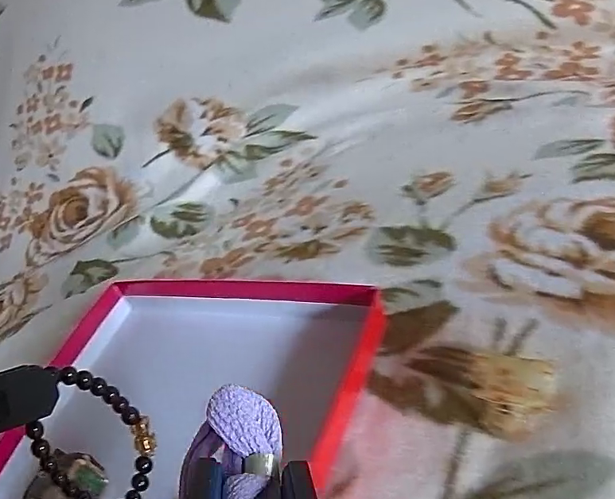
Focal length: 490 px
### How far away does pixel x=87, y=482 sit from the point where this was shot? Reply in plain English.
The camera sees pixel x=87, y=482 at a depth of 9.0 inches.

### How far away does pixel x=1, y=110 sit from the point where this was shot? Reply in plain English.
The camera sees pixel x=1, y=110 at a depth of 22.3 inches.

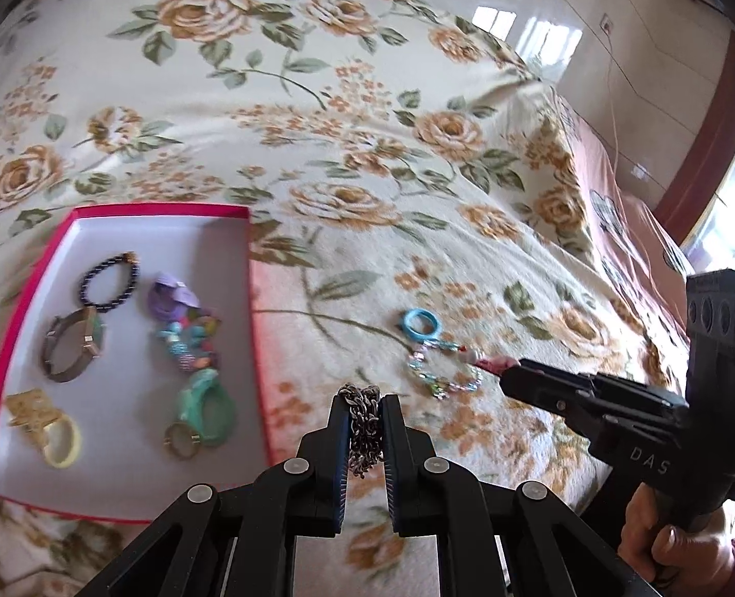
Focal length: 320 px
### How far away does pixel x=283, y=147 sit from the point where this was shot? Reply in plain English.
The camera sees pixel x=283, y=147 at a depth of 18.6 inches.

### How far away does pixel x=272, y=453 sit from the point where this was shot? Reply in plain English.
The camera sees pixel x=272, y=453 at a depth of 6.7 inches.

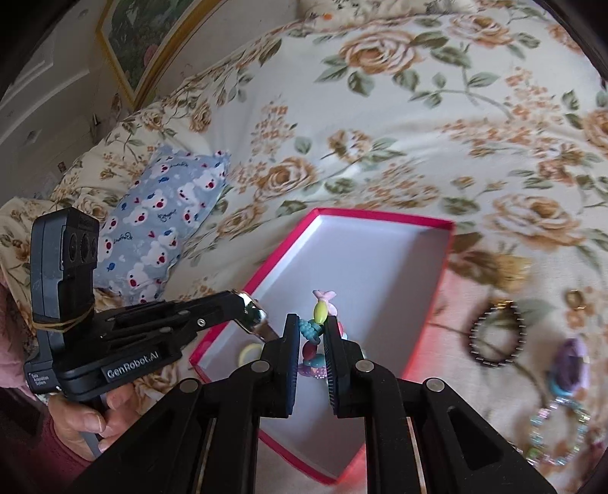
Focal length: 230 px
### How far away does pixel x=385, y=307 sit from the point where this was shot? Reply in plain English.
The camera sees pixel x=385, y=307 at a depth of 8.9 inches.

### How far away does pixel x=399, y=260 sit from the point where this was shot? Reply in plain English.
The camera sees pixel x=399, y=260 at a depth of 10.3 inches.

